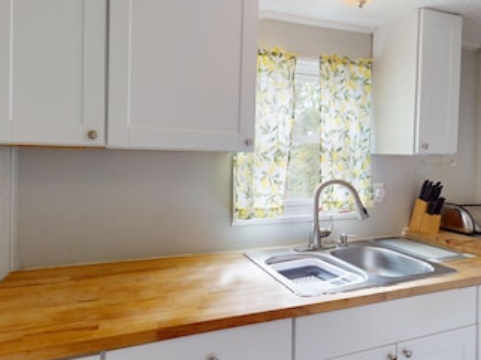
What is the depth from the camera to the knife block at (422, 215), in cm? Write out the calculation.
Edges: (421, 199), (421, 235)
True size parallel to the image plane ≈ 21.2 cm
Apparent size = 235 − 199 = 36 px
Focal length ≈ 340 px
Distance = focal length × true size / apparent size = 340 × 21.2 / 36 = 200.2 cm
